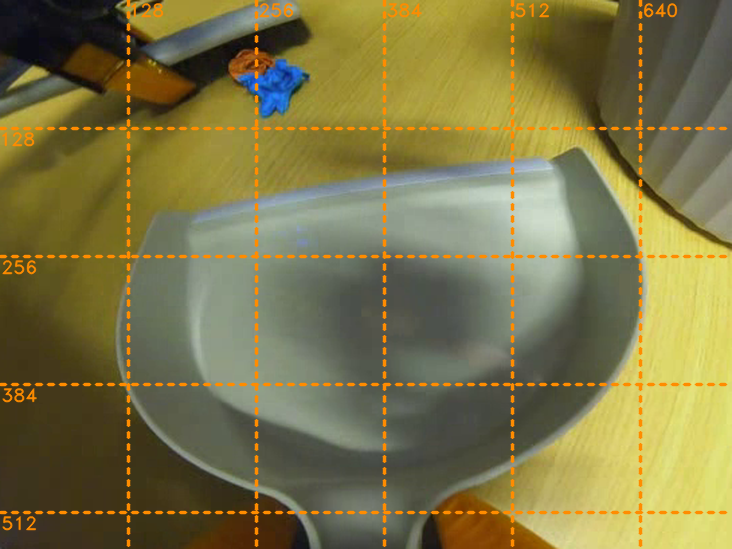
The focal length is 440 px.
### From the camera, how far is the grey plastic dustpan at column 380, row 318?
about 163 mm

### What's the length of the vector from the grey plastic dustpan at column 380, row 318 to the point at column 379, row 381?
about 27 mm

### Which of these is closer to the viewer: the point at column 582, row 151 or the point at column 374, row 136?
the point at column 582, row 151

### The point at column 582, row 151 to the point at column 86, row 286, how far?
about 277 mm

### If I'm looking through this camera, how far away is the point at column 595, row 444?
about 146 mm

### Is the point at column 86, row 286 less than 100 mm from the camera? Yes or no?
no

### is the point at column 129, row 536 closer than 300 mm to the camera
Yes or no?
yes

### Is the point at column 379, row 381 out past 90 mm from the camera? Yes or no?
yes

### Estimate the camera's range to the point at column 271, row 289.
about 176 mm

